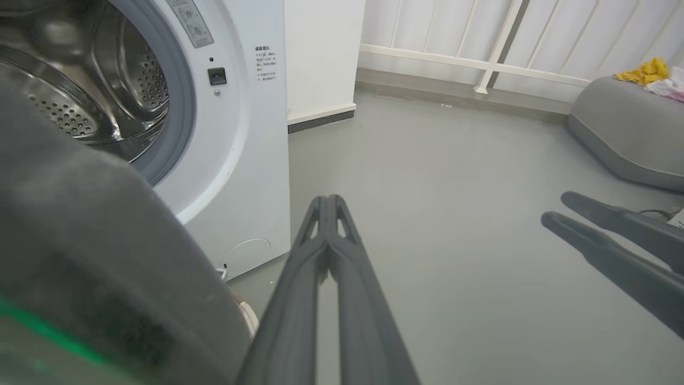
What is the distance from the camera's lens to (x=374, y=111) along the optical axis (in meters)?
1.419

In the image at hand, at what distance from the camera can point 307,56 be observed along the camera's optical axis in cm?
102.1

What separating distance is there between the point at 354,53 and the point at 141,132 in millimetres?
865

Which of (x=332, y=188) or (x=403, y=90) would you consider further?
(x=403, y=90)

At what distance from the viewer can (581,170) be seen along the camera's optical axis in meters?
1.137

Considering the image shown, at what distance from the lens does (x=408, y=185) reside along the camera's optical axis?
97.0 cm

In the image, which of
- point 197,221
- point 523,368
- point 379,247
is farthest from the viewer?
point 379,247

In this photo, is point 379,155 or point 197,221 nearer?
point 197,221

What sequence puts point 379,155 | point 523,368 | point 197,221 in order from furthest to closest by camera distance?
1. point 379,155
2. point 523,368
3. point 197,221

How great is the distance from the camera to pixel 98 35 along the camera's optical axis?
0.524m

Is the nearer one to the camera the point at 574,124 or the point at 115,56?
the point at 115,56

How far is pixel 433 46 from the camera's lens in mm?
1594

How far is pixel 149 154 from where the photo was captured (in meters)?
0.374

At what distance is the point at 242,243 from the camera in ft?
1.795

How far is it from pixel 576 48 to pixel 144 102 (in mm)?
2037

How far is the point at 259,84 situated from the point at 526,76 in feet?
5.950

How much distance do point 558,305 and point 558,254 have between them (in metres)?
0.188

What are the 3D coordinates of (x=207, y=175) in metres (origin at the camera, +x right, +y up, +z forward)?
(-0.216, 0.017, 0.428)

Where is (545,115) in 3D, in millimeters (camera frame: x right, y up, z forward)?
(1198, 410, 1504)

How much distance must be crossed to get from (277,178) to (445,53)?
1.559 meters

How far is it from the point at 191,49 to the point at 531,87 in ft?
6.394

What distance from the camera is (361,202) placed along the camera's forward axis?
0.877 metres

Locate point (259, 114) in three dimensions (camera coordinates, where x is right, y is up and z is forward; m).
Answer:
(-0.122, 0.109, 0.402)
